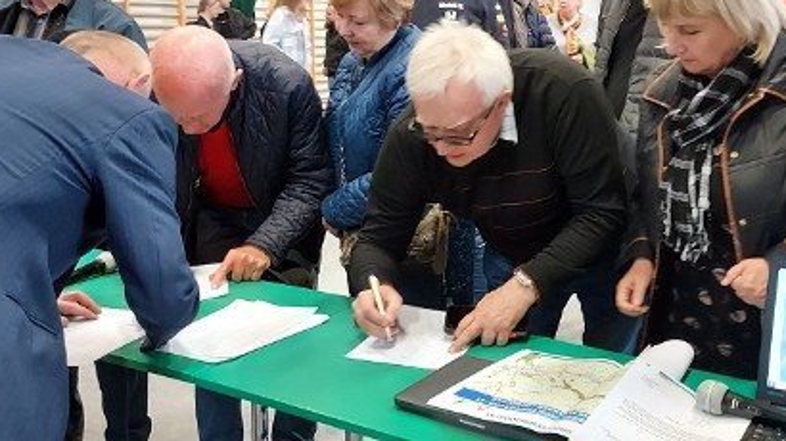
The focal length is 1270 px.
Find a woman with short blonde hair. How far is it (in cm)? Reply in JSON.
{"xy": [746, 158], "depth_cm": 222.2}
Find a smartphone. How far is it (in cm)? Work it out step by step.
Pixel: (464, 309)
Opposite edges: (445, 317), (528, 328)
Size in the image = √((528 - 445)² + (328 - 317)²) = 84 px
Actual size ≈ 15.8 cm
Distance from the camera = focal length · actual size / size in the image = 1270 · 15.8 / 84 = 238.9 cm
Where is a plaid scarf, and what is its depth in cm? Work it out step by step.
Pixel: (696, 152)
Opposite edges: (675, 252), (742, 52)
Size in the image = √((742 - 675)² + (252 - 52)²) = 211 px
Actual size ≈ 38.1 cm
Distance from the camera = focal length · actual size / size in the image = 1270 · 38.1 / 211 = 229.3 cm
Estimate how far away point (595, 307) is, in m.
2.727
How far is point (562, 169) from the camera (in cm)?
249.9
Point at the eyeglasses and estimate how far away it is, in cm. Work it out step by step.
Pixel: (453, 137)
Opposite edges: (411, 131), (489, 117)
Size in the image = √((489 - 411)² + (131 - 117)²) = 79 px
Actual size ≈ 15.0 cm
Distance from the camera = focal length · actual size / size in the image = 1270 · 15.0 / 79 = 241.1 cm
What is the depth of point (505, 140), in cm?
247.5
